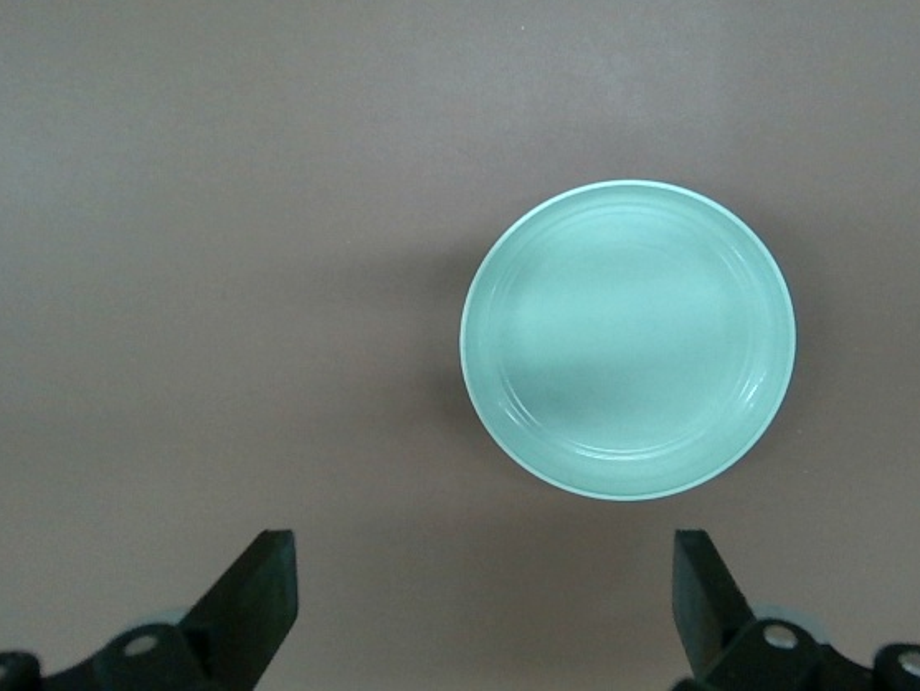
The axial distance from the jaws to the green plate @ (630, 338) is 9.4 in.
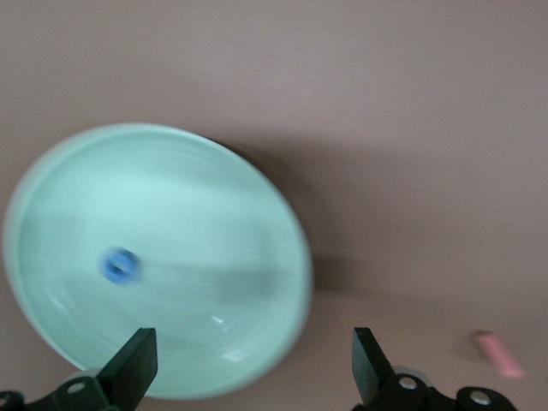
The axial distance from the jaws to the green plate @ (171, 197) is 2.6 in.
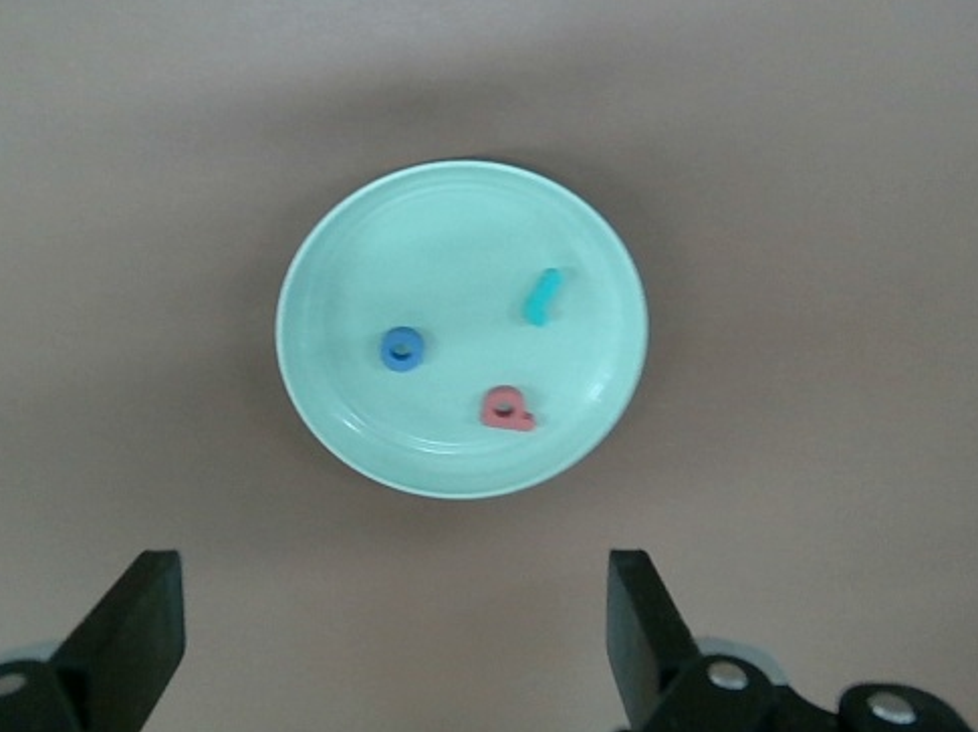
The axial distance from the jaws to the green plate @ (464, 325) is 11.0 in.
